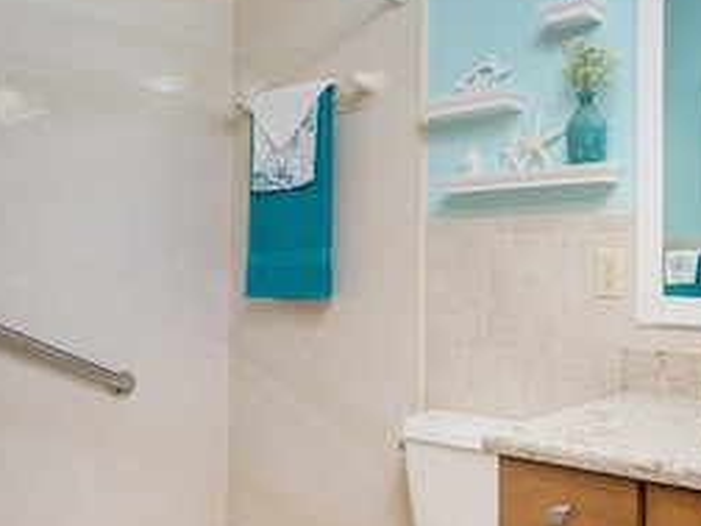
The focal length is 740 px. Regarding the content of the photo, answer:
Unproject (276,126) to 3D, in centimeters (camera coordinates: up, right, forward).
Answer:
(39, -18, 225)

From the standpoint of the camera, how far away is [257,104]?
7.56 feet

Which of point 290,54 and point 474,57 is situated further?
point 290,54

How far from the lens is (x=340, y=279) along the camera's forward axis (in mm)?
2180

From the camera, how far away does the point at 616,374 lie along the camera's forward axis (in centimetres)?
153

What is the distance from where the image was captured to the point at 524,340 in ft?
5.66

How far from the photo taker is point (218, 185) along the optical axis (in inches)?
102

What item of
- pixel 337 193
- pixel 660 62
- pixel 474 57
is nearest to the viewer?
pixel 660 62

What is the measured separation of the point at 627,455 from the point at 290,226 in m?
1.39

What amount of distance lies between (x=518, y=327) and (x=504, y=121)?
51cm

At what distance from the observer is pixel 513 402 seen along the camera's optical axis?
174 cm

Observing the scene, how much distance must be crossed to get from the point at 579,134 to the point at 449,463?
2.60 ft

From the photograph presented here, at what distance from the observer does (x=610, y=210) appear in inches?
61.6

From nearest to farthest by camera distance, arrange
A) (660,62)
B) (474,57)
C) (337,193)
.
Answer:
1. (660,62)
2. (474,57)
3. (337,193)

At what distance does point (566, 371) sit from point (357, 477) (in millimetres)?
752

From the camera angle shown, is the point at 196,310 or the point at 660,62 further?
the point at 196,310

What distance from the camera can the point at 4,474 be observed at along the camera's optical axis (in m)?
2.17

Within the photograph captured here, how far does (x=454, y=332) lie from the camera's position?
6.19 feet

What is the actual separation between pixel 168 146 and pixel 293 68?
0.46 m

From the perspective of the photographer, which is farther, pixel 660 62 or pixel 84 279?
pixel 84 279

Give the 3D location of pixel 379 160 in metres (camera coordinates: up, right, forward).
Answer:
(0.28, 0.10, 2.08)

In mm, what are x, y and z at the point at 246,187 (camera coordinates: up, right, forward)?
(241, -305, 2563)

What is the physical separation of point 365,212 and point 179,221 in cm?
68
